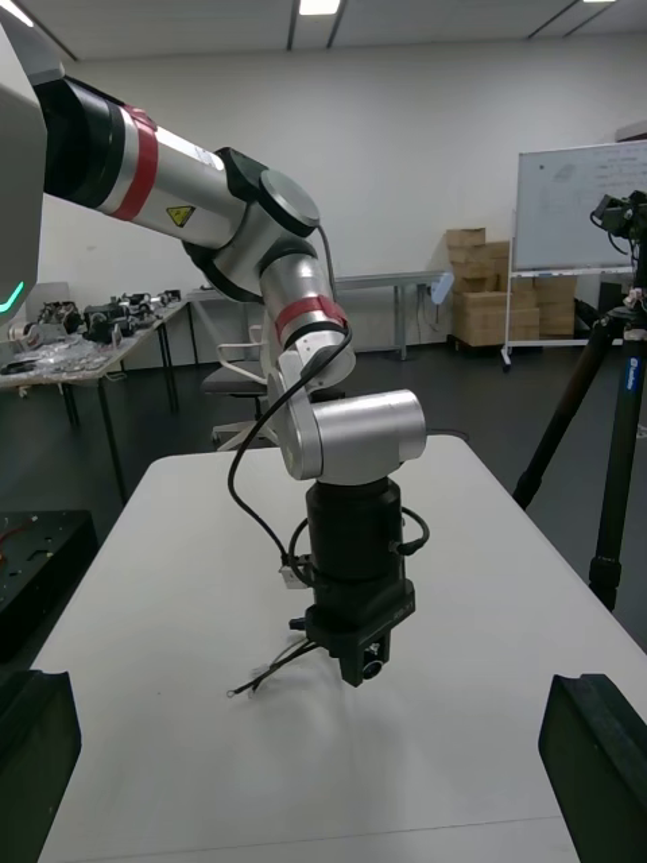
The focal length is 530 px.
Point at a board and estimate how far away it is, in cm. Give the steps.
Position in the image: (556, 202)
Opposite edges: (580, 149), (580, 269)
Span in pixels = 269 − 149 = 120 px
Real span ≈ 93.3 cm
Distance from the camera = focal length × real span ÷ span in pixels = 530 × 93.3 ÷ 120 = 412.1 cm
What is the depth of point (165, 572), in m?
0.815
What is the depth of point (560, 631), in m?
0.638
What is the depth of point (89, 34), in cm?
400.6
